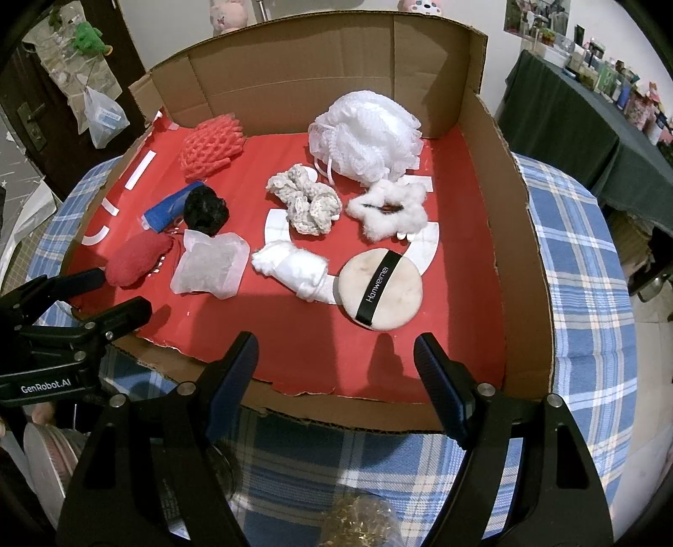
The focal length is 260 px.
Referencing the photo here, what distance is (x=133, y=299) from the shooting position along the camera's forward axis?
0.402ft

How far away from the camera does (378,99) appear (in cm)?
17.2

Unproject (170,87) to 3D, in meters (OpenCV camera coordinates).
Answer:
(-0.198, -0.218, 0.210)

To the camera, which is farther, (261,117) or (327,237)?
(261,117)

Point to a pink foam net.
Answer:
[213, 147]

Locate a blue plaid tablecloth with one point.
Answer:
(589, 295)

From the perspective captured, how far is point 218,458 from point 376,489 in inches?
4.02

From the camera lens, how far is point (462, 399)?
0.216ft

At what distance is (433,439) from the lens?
12.3 cm

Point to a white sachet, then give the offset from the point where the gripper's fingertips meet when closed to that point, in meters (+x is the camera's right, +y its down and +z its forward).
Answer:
[210,265], offset (-0.090, -0.038, 0.043)

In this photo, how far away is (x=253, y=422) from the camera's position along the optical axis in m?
0.138

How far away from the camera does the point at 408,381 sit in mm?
139

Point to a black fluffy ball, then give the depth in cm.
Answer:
(206,211), 19.0 cm

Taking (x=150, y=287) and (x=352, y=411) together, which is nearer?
(x=352, y=411)

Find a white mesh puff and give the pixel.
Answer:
(366,131)

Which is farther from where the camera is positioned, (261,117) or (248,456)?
(261,117)

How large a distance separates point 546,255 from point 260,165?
286mm

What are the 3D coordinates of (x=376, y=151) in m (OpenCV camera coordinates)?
(0.031, -0.088, 0.180)

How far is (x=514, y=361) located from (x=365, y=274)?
0.333ft

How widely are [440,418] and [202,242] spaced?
0.189 meters

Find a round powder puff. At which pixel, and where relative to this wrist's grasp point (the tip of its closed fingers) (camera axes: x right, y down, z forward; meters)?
(381, 286), offset (0.027, -0.025, 0.027)

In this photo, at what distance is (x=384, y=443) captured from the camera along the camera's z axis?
126mm

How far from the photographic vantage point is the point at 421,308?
16.0 cm
